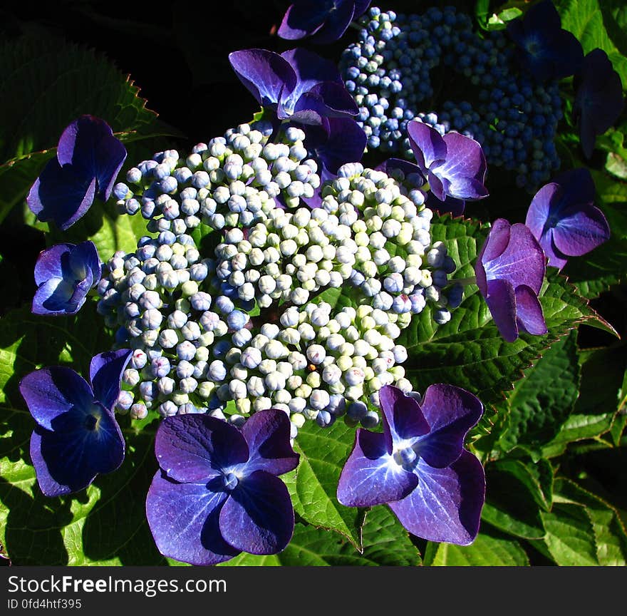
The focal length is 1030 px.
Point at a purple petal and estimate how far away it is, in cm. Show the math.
Pixel: (445, 502)
Opposite edges: (410, 532), (482, 468)
Span in pixels = √((482 - 410)² + (532 - 468)²) = 96 px
Physical span ≈ 2.1 cm
Depth = focal length · physical span / span in pixels = 1030 · 2.1 / 96 = 22.5 cm
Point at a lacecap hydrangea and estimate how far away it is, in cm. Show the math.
Pixel: (268, 282)
Opposite edges: (100, 294), (454, 268)
Span in pixels = √((454 - 100)² + (294 - 268)²) = 355 px
Physical span ≈ 8.2 cm
Depth = focal length · physical span / span in pixels = 1030 · 8.2 / 355 = 23.8 cm
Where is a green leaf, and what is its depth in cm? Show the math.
Pixel: (478, 331)
Opposite edges: (407, 374), (566, 280)
Span in pixels = √((566 - 407)² + (374 - 280)²) = 185 px
Physical span ≈ 4.7 cm
Depth = focal length · physical span / span in pixels = 1030 · 4.7 / 185 = 26.2 cm
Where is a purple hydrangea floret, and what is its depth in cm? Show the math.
Pixel: (421, 464)
Opposite edges: (397, 387), (434, 540)
Span in pixels = √((434 - 397)² + (540 - 387)²) = 157 px
Physical span ≈ 3.4 cm
Depth = focal length · physical span / span in pixels = 1030 · 3.4 / 157 = 22.3 cm
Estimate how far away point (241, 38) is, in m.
0.336
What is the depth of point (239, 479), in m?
0.227
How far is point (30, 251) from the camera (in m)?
0.322
